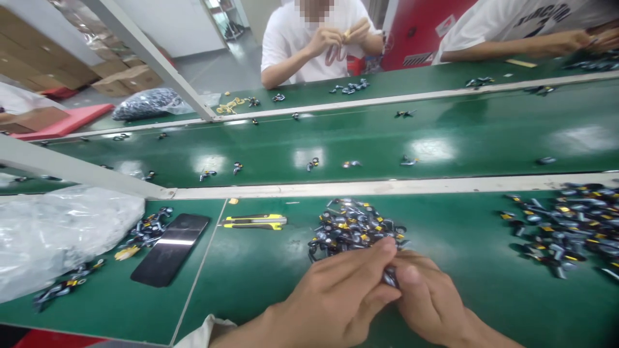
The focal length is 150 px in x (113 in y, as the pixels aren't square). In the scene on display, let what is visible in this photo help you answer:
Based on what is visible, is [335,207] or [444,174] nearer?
[335,207]

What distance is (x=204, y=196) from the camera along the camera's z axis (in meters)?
0.398

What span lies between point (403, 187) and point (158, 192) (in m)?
0.626

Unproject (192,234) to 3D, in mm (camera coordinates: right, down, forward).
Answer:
(-247, 168, 329)

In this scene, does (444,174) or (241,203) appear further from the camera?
(444,174)

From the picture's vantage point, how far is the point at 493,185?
0.315 meters

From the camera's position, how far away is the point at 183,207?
38.4 cm

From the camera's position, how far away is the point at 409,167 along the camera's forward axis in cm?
168.2

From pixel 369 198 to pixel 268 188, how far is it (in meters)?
0.237

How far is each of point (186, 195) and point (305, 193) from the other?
32.6cm

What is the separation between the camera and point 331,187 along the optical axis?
34.9 cm

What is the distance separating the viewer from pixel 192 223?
34.5 centimetres

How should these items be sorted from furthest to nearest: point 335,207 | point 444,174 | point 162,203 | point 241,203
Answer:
point 444,174, point 162,203, point 241,203, point 335,207

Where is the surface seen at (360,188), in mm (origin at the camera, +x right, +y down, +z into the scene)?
(127, 35, 339)

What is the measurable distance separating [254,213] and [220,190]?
13.7cm

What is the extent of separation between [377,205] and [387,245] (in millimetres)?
171

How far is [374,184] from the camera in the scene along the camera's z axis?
34.1 cm

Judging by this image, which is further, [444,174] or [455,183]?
[444,174]

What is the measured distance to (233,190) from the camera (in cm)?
38.8

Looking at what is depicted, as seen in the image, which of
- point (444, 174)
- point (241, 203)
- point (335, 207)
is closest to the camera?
point (335, 207)

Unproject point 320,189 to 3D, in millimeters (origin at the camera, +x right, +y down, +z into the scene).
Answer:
(39, 40, 352)

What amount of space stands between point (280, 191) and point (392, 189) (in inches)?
9.89

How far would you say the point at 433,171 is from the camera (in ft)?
5.279
